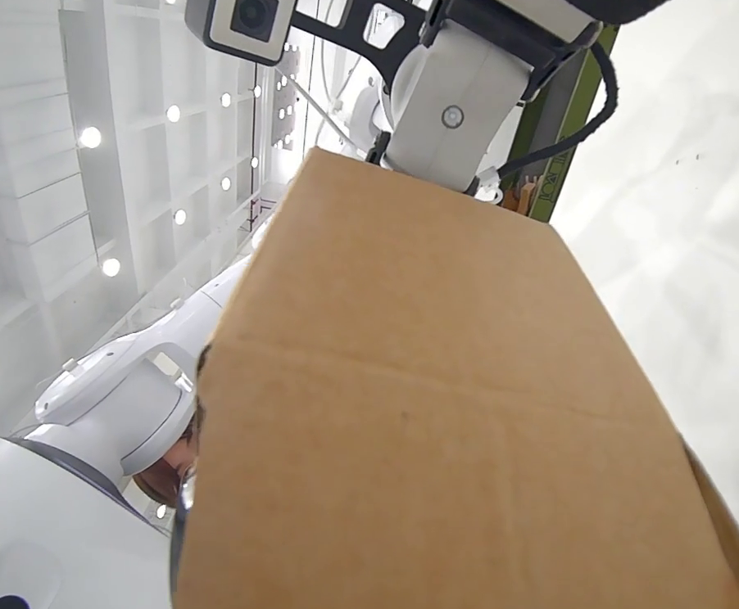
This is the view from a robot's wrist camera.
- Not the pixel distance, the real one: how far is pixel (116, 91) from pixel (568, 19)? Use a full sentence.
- Between pixel (116, 91) and pixel (568, 19), the distance is 5151 mm.
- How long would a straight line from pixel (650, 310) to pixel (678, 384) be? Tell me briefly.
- Straight-line distance, pixel (650, 310) to pixel (678, 384): 73 mm.
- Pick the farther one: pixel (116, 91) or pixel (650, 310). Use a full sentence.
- Seen from the camera, of pixel (116, 91) and pixel (650, 310) the further one is pixel (116, 91).
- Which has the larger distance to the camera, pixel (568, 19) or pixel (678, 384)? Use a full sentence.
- Of pixel (568, 19) and pixel (678, 384), the more remote from the camera is pixel (678, 384).
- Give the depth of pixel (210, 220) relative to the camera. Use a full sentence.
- In this image, the depth of pixel (210, 220) is roughly 5746 mm.
